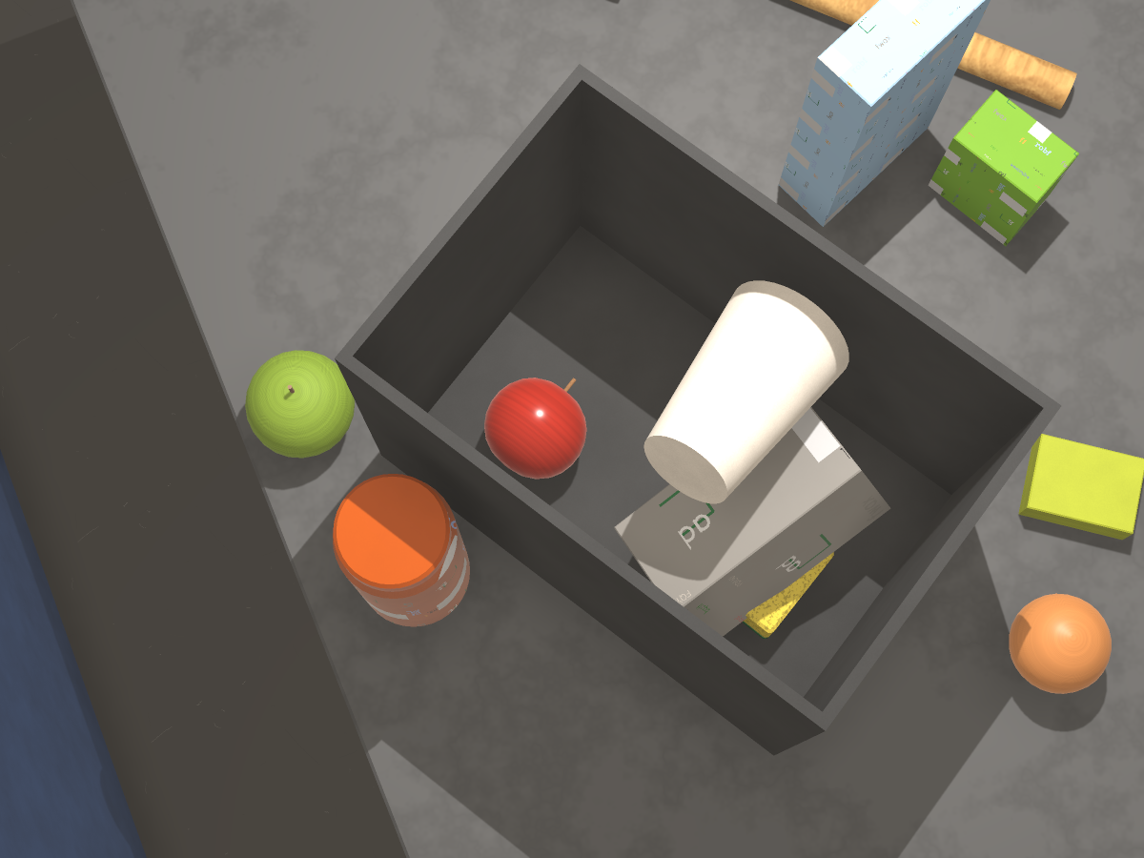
Measured from the camera, the ball at (1059, 643) is 39 inches away.
By my estimate, the box at (1001, 167) is 41 inches from the camera.
Of the pair the point at (33, 744) and the point at (1055, 506), the one farther out is the point at (33, 744).
The z-distance from the camera to the point at (813, 302) is 38 inches.
The point at (805, 750) sits 41 inches from the camera.
